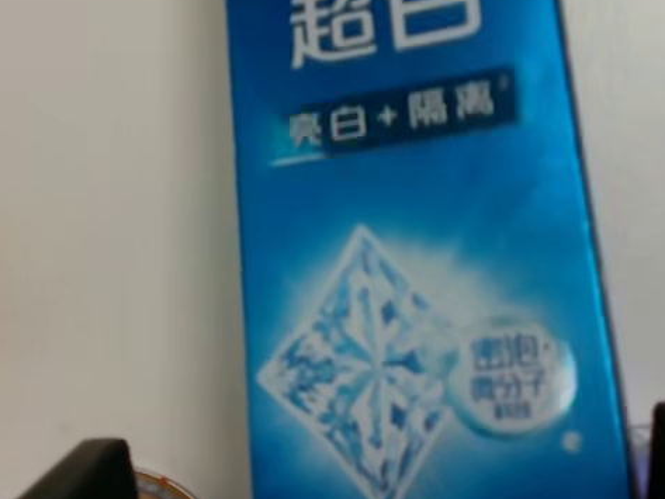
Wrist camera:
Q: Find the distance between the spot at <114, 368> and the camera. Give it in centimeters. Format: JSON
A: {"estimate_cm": 21.2}
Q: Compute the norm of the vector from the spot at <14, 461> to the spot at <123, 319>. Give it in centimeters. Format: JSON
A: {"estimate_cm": 4.3}
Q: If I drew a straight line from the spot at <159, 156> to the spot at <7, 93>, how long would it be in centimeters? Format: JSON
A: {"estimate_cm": 4.2}
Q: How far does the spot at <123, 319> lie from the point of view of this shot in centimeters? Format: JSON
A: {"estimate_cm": 21.3}
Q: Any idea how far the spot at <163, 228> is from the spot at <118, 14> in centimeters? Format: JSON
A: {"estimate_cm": 5.4}
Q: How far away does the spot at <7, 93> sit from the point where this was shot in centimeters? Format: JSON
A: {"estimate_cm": 21.8}
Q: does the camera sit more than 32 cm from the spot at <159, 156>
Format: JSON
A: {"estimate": false}
